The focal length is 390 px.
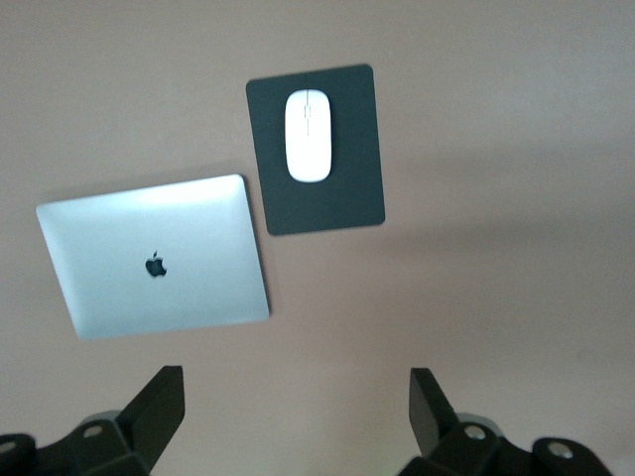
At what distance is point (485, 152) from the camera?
1.647ft

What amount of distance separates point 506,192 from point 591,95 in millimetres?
153

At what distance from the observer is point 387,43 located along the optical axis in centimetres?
47.6

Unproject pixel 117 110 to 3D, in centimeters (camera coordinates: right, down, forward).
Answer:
(-27.2, -17.6, 51.0)

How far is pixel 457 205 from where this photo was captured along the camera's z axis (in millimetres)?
521

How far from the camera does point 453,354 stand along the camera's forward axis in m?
0.576

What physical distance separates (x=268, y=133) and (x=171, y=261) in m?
0.228

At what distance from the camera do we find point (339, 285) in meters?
0.557

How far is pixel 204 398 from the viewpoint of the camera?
2.019ft

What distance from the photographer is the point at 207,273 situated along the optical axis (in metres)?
0.551

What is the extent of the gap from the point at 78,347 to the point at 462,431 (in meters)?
0.662

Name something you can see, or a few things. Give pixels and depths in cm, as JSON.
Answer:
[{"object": "mouse", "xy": [310, 136], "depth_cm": 48.5}]

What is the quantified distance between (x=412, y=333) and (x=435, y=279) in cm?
9.0

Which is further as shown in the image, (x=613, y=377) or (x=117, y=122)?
(x=613, y=377)

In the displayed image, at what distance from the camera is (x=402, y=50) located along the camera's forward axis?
477mm

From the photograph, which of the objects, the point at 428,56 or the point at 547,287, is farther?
the point at 547,287

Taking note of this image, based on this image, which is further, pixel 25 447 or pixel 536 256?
pixel 536 256

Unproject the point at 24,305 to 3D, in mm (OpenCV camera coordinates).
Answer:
(-458, 98, 589)
